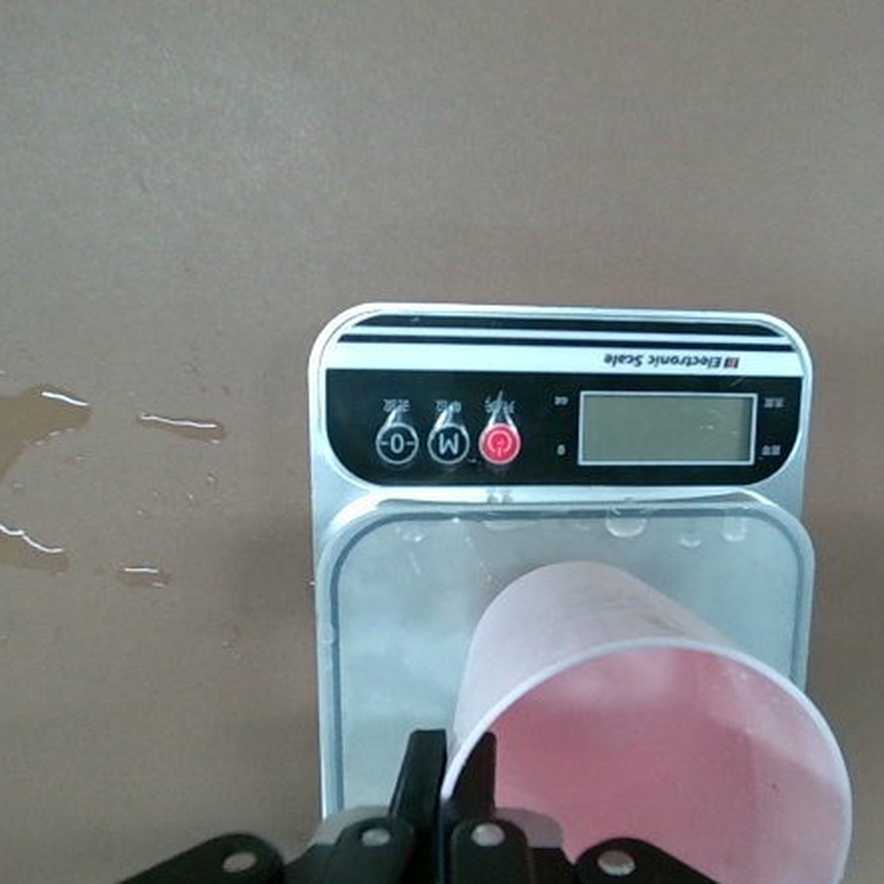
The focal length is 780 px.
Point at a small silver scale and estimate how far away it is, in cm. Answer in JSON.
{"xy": [495, 443], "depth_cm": 22.5}
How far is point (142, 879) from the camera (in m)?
0.106
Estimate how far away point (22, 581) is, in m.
0.232
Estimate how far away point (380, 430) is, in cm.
21.9
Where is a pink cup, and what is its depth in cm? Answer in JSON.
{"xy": [641, 729], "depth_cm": 22.8}
